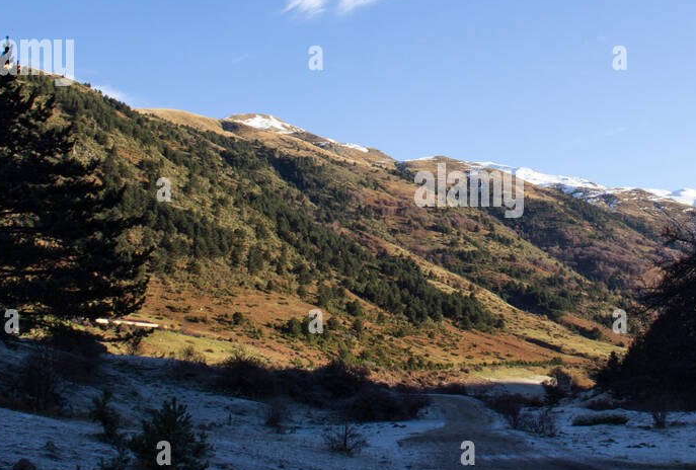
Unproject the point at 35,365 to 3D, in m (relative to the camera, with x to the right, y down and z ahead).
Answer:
(-11.10, 4.77, 26.72)

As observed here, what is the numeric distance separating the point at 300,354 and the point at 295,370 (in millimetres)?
18801

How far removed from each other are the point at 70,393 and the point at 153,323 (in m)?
36.0

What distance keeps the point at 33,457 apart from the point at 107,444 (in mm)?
2585

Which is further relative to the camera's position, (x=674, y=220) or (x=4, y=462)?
(x=674, y=220)

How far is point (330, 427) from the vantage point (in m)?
26.0

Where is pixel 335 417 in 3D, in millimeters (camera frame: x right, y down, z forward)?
(-459, 9300, 34344)

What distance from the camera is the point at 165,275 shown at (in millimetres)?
82603

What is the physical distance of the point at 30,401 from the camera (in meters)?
20.5

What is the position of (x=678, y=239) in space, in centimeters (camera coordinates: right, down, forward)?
(800, 11, 1499)

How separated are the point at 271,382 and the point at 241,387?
1.70 metres

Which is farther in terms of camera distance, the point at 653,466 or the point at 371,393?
the point at 371,393

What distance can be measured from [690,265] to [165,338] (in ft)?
139

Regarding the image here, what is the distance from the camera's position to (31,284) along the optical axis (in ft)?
71.3

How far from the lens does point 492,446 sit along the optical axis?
70.5 feet

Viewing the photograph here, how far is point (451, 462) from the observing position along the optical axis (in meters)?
17.2

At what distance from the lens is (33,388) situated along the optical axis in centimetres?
2384

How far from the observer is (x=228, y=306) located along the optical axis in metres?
78.0

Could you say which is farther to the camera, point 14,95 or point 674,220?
point 14,95

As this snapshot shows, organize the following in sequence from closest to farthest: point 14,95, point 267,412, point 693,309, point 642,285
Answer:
point 693,309
point 642,285
point 14,95
point 267,412

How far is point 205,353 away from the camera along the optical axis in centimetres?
4999

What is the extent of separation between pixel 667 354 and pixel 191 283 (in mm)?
73538

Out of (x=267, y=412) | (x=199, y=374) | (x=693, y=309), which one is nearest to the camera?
(x=693, y=309)
